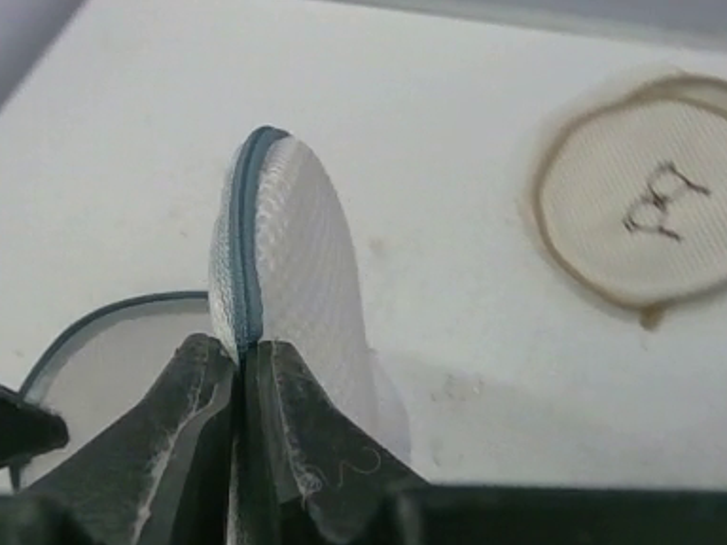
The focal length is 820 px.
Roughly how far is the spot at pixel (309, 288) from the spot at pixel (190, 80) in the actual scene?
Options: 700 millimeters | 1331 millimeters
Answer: 700 millimeters
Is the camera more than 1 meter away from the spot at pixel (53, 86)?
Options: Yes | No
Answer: No
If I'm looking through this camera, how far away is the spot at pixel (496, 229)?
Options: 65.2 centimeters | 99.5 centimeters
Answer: 65.2 centimeters
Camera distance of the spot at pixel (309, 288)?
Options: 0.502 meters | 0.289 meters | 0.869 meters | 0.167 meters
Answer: 0.167 meters
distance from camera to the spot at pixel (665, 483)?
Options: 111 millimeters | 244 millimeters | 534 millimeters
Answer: 534 millimeters
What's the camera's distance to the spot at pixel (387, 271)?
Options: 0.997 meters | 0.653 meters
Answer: 0.653 meters
